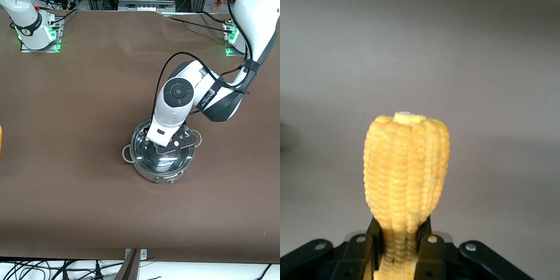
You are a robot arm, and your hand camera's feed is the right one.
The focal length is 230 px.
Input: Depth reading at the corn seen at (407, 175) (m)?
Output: 0.115 m
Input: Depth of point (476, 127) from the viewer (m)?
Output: 0.452 m
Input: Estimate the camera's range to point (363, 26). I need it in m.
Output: 0.446 m
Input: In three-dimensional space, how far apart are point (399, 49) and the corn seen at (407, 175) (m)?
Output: 0.385 m
